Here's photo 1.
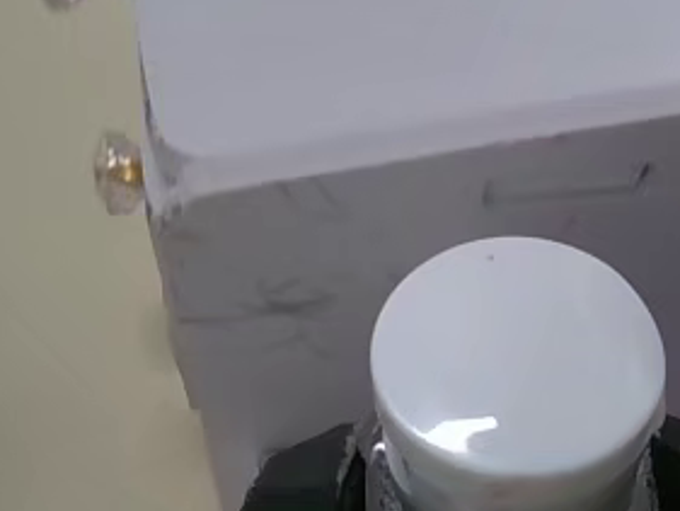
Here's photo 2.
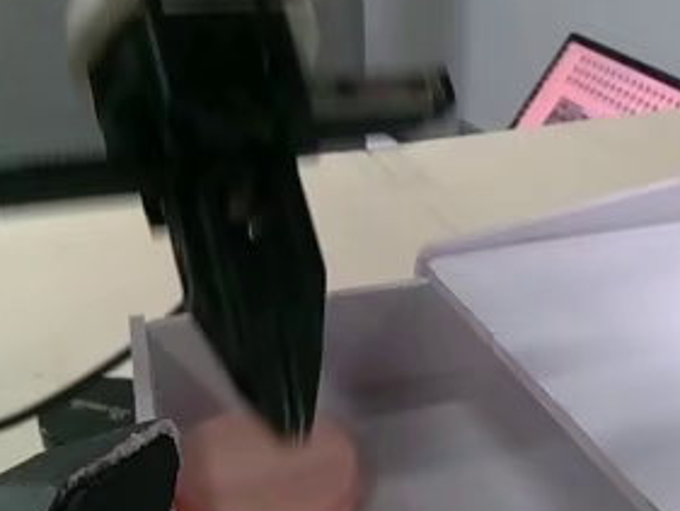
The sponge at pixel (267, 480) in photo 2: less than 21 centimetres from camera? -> nope
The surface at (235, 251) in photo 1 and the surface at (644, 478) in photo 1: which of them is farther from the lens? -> the surface at (235, 251) in photo 1
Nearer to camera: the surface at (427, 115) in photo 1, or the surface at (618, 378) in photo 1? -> the surface at (618, 378) in photo 1
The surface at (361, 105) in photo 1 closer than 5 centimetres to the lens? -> nope
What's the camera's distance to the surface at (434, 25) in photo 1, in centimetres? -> 11.0 centimetres
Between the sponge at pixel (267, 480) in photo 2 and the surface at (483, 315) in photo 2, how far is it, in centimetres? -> 8.0 centimetres
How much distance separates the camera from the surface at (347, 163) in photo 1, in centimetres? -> 9.9 centimetres
